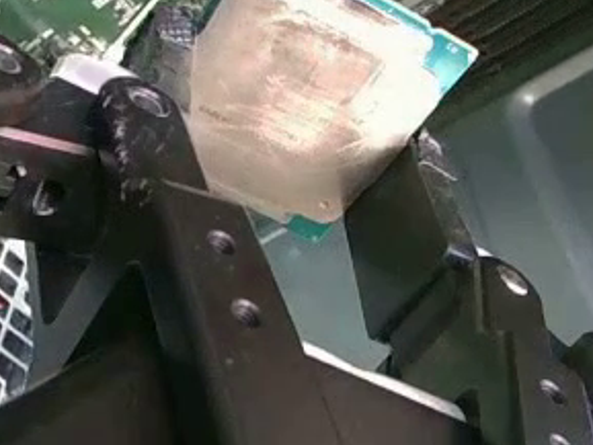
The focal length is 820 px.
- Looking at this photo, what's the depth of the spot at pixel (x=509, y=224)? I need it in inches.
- ~10.9 inches
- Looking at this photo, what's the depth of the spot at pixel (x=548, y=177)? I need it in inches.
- ~11.1 inches
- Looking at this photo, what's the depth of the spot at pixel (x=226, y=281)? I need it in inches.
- ~3.2 inches
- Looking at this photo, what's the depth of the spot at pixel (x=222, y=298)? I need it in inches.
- ~3.1 inches
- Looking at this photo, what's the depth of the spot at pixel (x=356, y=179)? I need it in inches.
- ~6.0 inches
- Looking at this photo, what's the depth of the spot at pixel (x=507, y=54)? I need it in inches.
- ~12.1 inches
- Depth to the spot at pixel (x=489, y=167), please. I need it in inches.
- ~11.9 inches
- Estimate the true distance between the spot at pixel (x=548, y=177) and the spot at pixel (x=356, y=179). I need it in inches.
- ~5.9 inches
